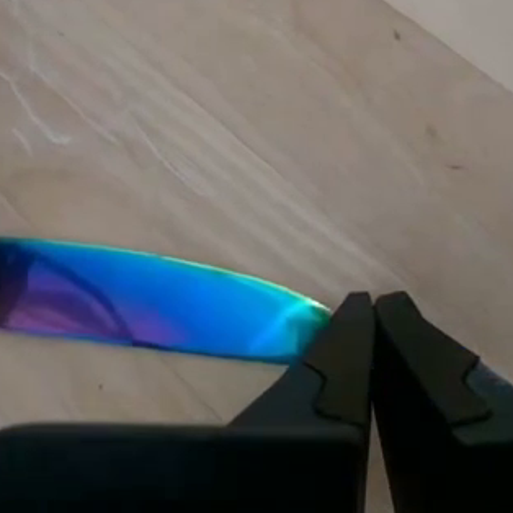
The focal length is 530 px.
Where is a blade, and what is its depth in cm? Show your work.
Position in the image: (59, 289)
Edges: (54, 336), (66, 242)
Size in pixels = √((66 − 54)² + (336 − 242)²) = 95 px
Physical size ≈ 1.8 cm
Distance = focal length × physical size ÷ size in pixels = 530 × 1.8 ÷ 95 = 10.0 cm
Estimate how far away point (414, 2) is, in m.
0.107
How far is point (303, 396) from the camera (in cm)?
6.4
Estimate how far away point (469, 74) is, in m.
0.103
